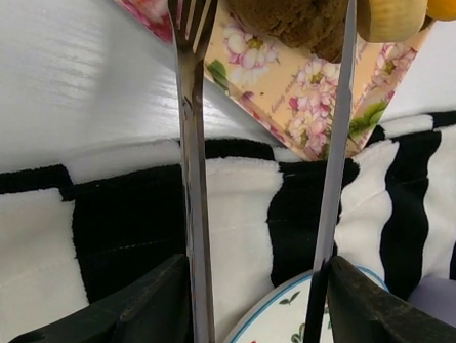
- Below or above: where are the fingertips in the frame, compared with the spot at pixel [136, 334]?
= above
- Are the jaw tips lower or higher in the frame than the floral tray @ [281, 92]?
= lower
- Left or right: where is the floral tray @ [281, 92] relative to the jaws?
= right
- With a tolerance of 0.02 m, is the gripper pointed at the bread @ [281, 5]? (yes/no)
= no
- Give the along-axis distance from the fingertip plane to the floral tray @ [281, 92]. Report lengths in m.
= 0.128
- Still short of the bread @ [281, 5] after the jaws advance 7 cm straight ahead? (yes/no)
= yes
